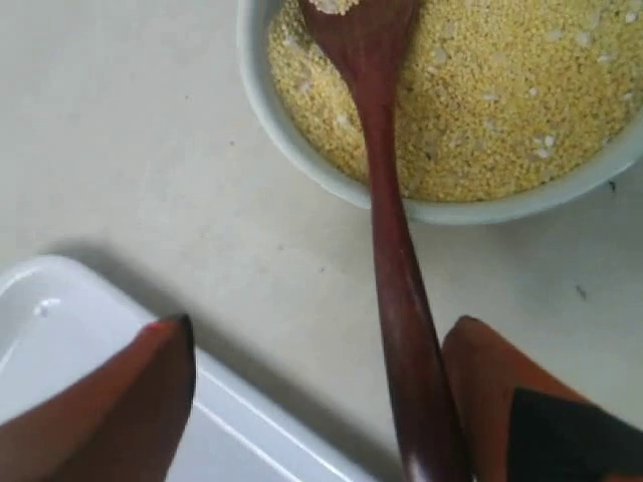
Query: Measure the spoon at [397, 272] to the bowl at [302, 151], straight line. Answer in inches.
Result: 1.9 in
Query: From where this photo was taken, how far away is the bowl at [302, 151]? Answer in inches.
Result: 5.5 in
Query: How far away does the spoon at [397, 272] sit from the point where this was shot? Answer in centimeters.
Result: 11.3 cm
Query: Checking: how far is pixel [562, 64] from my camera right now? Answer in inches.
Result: 5.4 in
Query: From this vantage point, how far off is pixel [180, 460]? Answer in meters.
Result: 0.179 m
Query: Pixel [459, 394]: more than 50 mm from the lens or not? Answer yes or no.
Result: Yes
